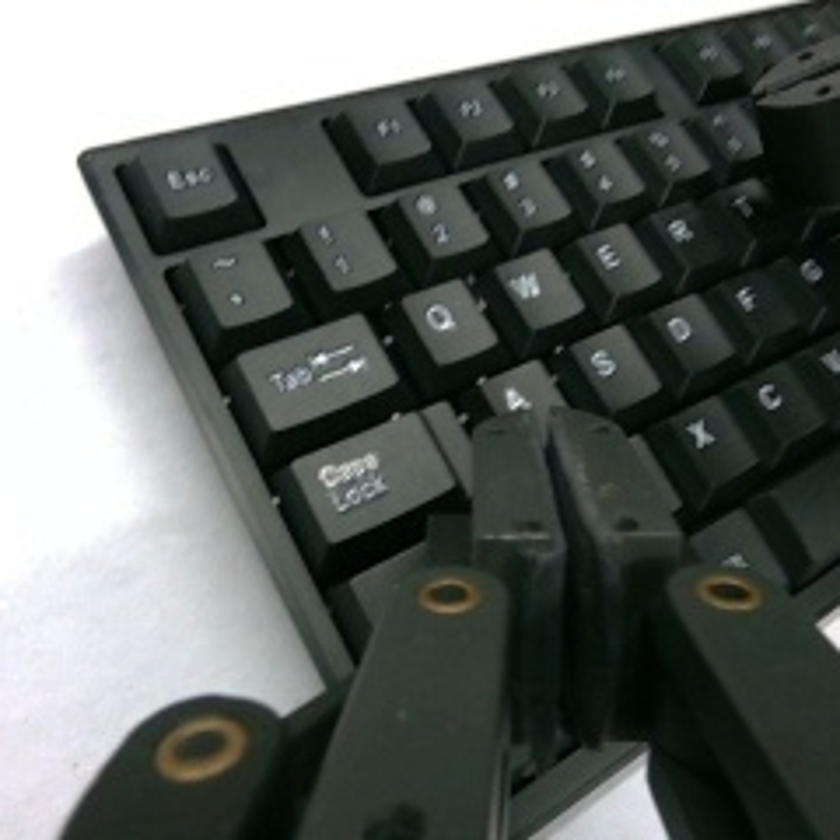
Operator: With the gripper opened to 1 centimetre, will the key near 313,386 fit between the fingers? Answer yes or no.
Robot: No.
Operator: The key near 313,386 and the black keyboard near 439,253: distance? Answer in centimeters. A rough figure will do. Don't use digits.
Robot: Three centimetres.
